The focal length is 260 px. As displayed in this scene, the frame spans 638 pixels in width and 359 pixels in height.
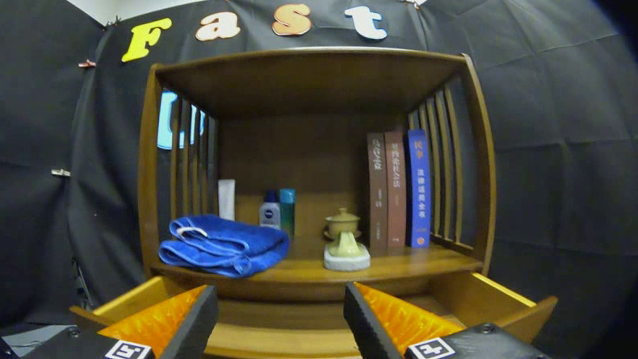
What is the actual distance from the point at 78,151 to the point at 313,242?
3.959 feet

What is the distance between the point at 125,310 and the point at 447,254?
519 mm

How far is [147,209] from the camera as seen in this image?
349 millimetres

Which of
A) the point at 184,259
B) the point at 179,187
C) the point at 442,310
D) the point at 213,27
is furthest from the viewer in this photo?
the point at 213,27

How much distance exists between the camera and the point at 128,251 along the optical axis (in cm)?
96.5

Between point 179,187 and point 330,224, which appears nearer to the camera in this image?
point 179,187

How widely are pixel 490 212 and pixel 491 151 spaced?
0.347ft

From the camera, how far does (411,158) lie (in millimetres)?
516

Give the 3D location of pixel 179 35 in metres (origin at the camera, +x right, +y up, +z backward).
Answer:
(-0.685, 0.867, -1.033)

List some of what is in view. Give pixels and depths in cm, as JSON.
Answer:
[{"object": "shelf roof", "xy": [310, 63], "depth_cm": 39.3}, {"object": "countertop", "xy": [398, 267], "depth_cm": 38.4}, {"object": "folded blue towel", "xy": [224, 247], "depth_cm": 37.6}, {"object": "small bottle", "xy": [270, 211], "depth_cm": 63.9}, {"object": "small lidded ceramic cup", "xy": [342, 223], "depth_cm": 59.1}, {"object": "white tube", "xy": [227, 199], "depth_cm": 61.4}]

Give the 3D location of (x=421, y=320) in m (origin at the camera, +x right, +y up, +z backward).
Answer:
(0.047, -0.070, -0.094)

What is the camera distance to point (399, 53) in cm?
36.3

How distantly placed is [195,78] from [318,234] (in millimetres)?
514

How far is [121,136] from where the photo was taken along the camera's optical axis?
954 millimetres

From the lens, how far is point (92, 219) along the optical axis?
35.78 inches

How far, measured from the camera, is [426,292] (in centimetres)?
45.4

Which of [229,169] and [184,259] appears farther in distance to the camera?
[229,169]

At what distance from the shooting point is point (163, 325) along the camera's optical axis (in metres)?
0.08
